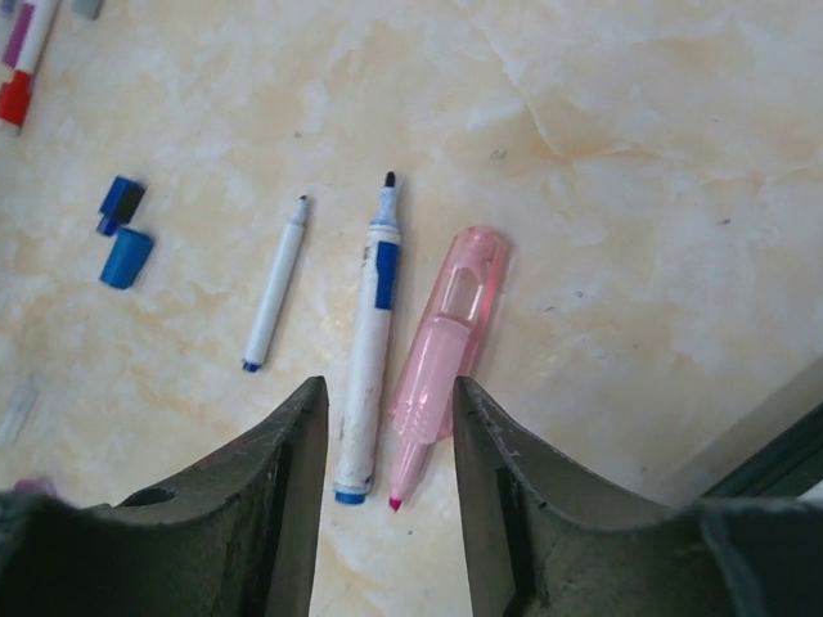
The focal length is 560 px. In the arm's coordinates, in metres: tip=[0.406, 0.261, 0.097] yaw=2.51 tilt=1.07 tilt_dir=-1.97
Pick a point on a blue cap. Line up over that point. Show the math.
Blue cap: pixel (131, 250)
Going straight down, the gripper lands at: (472, 392)
Gap right in the picture ≈ -0.180 m
Gap up in the picture ≈ 0.073 m
Picture right, in the arm's axes = (cos(yaw), sin(yaw)) = (cos(2.51), sin(2.51)) = (-0.807, 0.590)
Picture up, in the arm's axes = (-sin(yaw), cos(yaw)) = (-0.590, -0.807)
Move = gap right * picture right + gap up * picture up = -0.180 * (-0.807, 0.590) + 0.073 * (-0.590, -0.807) = (0.102, -0.165) m
New position = tip + move = (0.406, 0.261) + (0.102, -0.165) = (0.508, 0.096) m
Length of the move = sqrt(0.102^2 + (-0.165)^2) = 0.194 m
Already lined up (within 0.02 m)? 0.194 >= 0.02, so no
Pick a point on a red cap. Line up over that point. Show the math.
Red cap: pixel (14, 97)
Going straight down, the gripper lands at: (472, 392)
Gap right in the picture ≈ -0.289 m
Gap up in the picture ≈ 0.183 m
Picture right, in the arm's axes = (cos(yaw), sin(yaw)) = (cos(2.51), sin(2.51)) = (-0.807, 0.590)
Picture up, in the arm's axes = (-sin(yaw), cos(yaw)) = (-0.590, -0.807)
Move = gap right * picture right + gap up * picture up = -0.289 * (-0.807, 0.590) + 0.183 * (-0.590, -0.807) = (0.125, -0.318) m
New position = tip + move = (0.406, 0.261) + (0.125, -0.318) = (0.531, -0.057) m
Length of the move = sqrt(0.125^2 + (-0.318)^2) = 0.342 m
Already lined up (within 0.02 m)? 0.342 >= 0.02, so no
